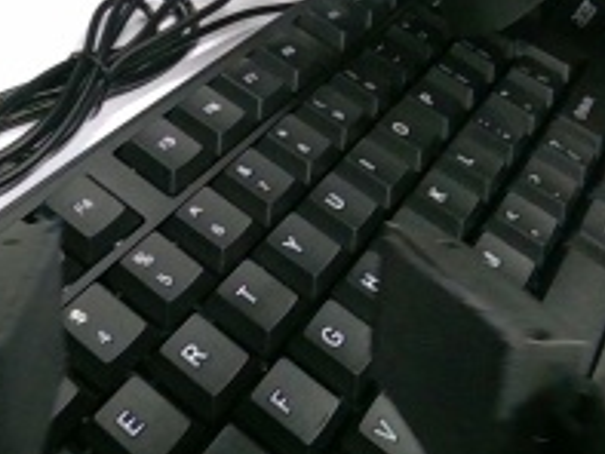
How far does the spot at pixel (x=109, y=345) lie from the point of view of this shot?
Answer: That's 0.124 metres.
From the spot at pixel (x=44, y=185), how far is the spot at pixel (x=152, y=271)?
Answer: Somewhere around 0.035 metres.
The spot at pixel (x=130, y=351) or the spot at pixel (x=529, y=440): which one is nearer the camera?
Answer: The spot at pixel (x=529, y=440) is nearer.
